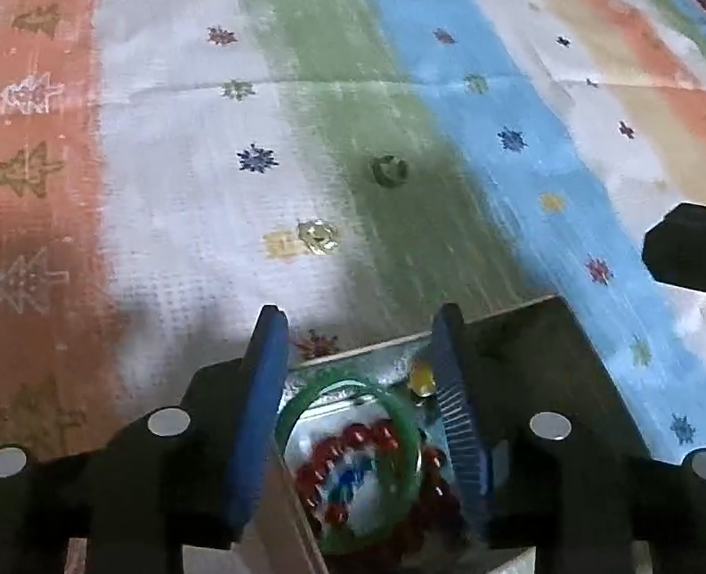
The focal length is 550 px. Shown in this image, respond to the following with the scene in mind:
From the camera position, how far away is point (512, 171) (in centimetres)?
36.1

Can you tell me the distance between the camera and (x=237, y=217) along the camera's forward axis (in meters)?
0.280

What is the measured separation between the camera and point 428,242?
1.021 ft

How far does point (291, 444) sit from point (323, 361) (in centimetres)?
5.8

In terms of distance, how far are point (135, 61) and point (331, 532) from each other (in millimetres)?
294

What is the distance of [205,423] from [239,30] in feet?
1.117

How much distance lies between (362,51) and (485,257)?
0.183m

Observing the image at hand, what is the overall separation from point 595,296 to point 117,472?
12.25 inches

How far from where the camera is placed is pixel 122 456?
76mm

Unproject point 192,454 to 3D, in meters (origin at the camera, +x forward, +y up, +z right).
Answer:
(0.080, -0.027, -0.025)

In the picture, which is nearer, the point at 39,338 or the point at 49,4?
the point at 39,338

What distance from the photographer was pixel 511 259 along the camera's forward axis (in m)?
0.322

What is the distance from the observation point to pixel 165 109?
30.0 cm

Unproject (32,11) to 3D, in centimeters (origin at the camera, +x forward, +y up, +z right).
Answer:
(30.3, 18.5, -23.2)

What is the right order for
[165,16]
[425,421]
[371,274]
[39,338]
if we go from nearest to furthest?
[39,338]
[425,421]
[371,274]
[165,16]

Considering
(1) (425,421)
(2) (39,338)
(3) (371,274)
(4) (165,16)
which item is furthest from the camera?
(4) (165,16)

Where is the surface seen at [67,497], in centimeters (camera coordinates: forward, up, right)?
(6.9, -3.3, -4.2)

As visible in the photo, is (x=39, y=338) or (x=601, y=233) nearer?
(x=39, y=338)

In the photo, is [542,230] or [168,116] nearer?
[168,116]

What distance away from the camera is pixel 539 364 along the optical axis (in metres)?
0.239

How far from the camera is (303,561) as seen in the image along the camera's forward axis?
15.2cm

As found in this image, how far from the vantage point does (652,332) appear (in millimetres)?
321

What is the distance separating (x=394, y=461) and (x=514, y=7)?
45.3 centimetres
